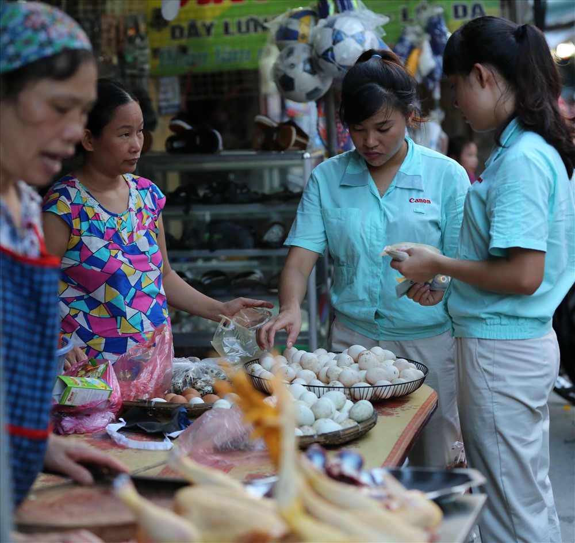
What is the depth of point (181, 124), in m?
5.023
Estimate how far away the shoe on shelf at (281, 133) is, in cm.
484.8
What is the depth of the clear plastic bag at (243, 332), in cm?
251.0
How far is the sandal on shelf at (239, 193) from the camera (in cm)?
483.2
